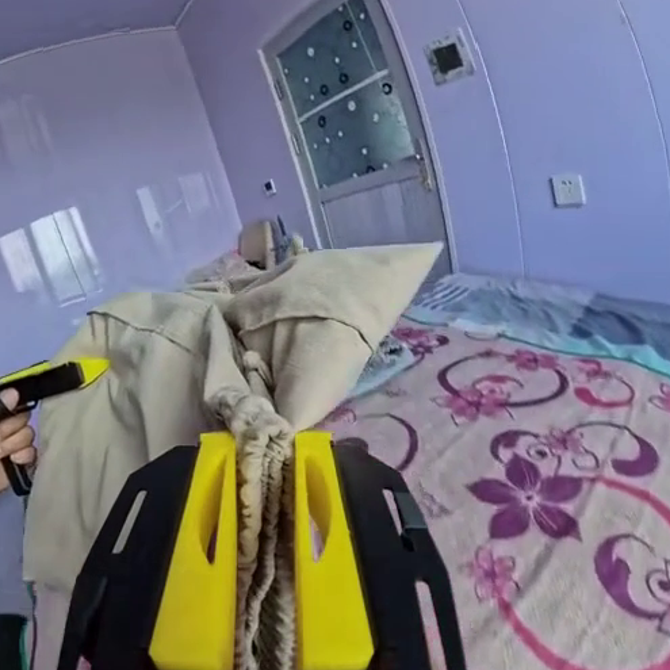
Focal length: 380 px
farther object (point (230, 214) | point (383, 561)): point (230, 214)
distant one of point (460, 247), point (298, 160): point (298, 160)
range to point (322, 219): 2.1 m
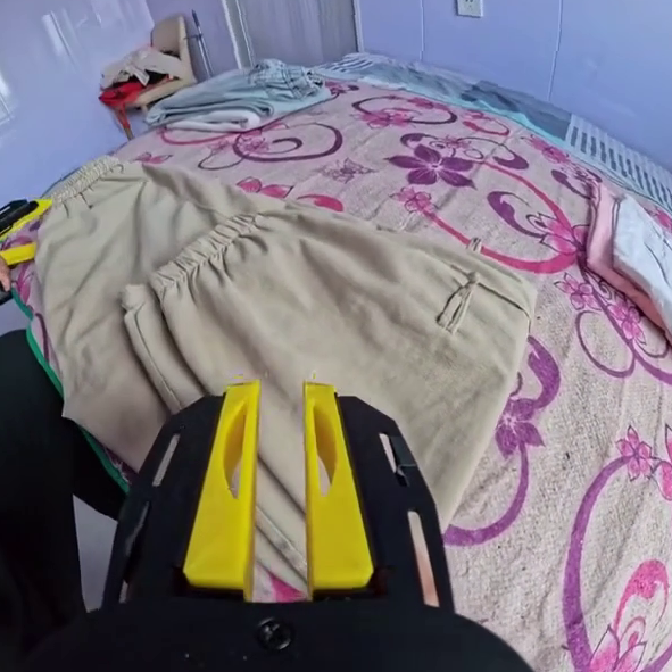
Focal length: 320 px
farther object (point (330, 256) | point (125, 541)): point (330, 256)
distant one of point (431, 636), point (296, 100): point (296, 100)
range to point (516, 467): 0.2 m
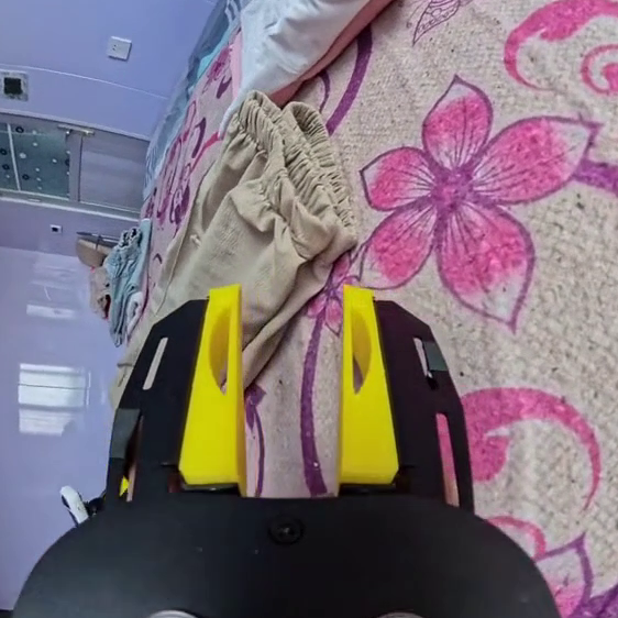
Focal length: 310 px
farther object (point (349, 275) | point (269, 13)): point (269, 13)
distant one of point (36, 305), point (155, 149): point (36, 305)
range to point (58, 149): 1.2 m
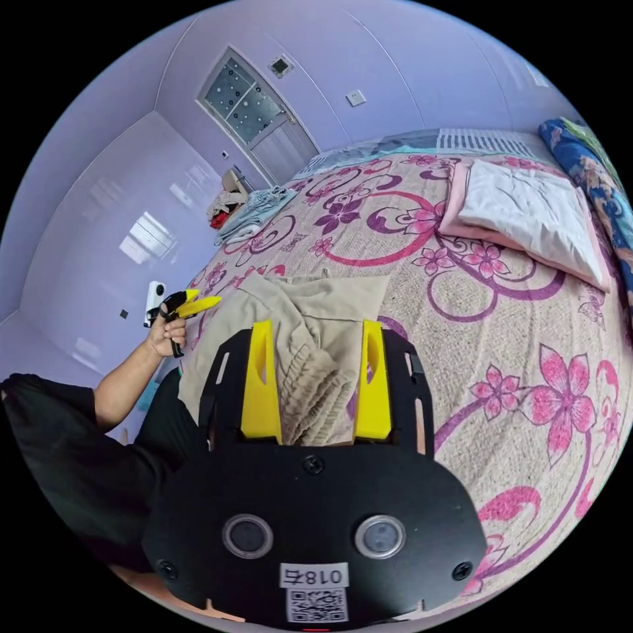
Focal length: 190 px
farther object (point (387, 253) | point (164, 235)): point (164, 235)
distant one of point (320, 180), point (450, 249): point (320, 180)
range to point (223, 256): 0.8 m
